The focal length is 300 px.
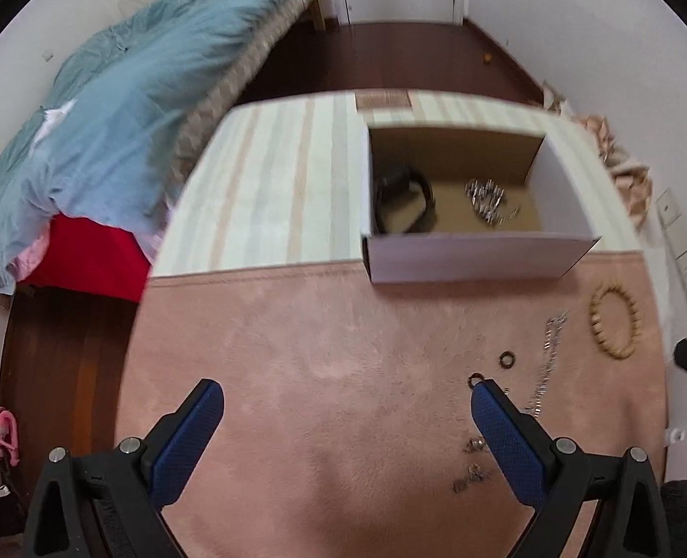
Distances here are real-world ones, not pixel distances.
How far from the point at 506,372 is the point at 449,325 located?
6.1 cm

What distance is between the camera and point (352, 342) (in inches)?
9.01

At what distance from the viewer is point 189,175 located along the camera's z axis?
435mm

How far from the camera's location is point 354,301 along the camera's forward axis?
24.3cm

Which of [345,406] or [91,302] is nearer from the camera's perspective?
[345,406]

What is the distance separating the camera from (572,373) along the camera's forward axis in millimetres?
189

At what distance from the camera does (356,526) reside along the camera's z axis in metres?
0.17

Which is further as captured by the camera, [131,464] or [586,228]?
[586,228]

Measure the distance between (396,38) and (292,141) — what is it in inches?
69.67

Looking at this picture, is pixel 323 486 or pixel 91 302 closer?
pixel 323 486

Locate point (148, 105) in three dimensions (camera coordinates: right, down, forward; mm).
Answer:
(-266, -242, 298)

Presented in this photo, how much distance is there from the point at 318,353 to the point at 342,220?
12.5cm

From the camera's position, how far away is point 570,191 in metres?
0.19

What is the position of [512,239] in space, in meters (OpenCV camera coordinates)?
(0.111, -0.027, 0.175)

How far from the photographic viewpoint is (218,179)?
33.3 cm

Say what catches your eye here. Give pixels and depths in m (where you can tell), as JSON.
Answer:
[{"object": "dark band", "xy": [405, 198]}, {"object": "white box", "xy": [476, 255], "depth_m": 0.197}, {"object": "pink mat", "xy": [324, 378], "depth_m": 0.219}]

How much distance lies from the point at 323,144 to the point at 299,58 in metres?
1.58

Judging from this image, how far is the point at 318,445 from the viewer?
0.20 metres
